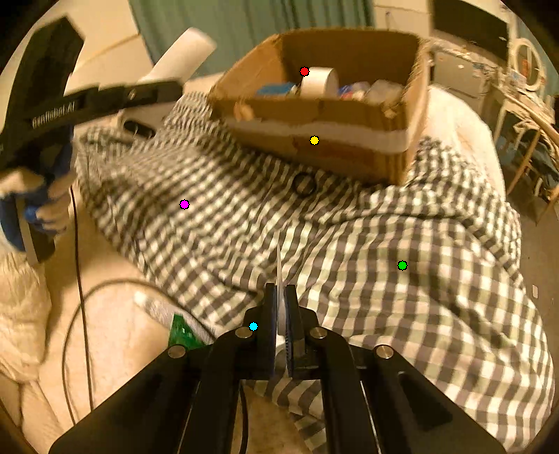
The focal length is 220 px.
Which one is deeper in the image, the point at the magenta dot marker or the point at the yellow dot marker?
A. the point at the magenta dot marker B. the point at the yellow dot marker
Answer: A
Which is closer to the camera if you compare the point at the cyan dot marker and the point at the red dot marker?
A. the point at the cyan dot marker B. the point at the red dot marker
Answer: A
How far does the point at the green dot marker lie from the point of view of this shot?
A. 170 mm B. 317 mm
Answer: A
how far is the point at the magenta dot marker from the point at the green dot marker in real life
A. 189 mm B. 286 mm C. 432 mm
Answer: B
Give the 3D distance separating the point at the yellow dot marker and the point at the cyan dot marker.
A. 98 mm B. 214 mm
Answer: B
